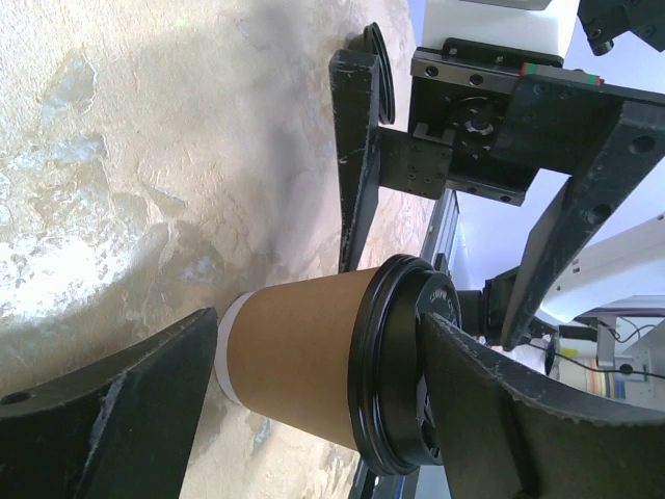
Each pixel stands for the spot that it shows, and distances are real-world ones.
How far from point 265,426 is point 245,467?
0.077ft

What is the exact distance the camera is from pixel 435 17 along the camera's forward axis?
175 mm

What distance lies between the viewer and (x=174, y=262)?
7.01 inches

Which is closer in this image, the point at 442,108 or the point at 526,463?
the point at 526,463

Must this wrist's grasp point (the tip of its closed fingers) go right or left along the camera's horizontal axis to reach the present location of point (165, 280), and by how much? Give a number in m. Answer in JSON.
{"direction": "left", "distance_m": 0.066}

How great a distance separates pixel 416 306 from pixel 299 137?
172 mm

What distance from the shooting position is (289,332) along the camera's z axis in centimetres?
17.1

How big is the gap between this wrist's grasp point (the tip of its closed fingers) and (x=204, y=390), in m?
0.045

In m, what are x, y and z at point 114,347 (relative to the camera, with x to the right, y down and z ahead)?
(-0.085, 0.036, 0.151)

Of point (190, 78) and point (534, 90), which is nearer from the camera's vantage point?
point (534, 90)

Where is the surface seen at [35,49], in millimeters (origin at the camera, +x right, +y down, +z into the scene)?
(-100, -67, 132)

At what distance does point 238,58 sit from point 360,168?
0.316 feet

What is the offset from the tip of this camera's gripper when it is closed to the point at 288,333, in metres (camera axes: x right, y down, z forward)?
(-0.013, 0.009, 0.022)

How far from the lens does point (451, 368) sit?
0.109 m

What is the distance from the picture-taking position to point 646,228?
1.257ft

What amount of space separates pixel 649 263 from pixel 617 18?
0.879ft

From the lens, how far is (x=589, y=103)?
161mm

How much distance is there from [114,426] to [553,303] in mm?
477

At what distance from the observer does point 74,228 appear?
140 millimetres

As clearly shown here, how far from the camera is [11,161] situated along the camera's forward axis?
12.4 centimetres

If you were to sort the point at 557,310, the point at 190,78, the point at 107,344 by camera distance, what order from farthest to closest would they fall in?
the point at 557,310, the point at 190,78, the point at 107,344

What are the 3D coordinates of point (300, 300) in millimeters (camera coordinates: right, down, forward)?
(-17, 21, 180)

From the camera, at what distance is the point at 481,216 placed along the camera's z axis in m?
0.795

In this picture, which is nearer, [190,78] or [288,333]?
[288,333]

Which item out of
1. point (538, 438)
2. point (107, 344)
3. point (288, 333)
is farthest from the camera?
point (288, 333)

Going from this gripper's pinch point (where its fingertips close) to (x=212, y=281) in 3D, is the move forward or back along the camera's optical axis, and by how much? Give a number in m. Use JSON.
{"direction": "forward", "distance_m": 0.051}

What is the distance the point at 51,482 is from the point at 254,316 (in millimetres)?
128
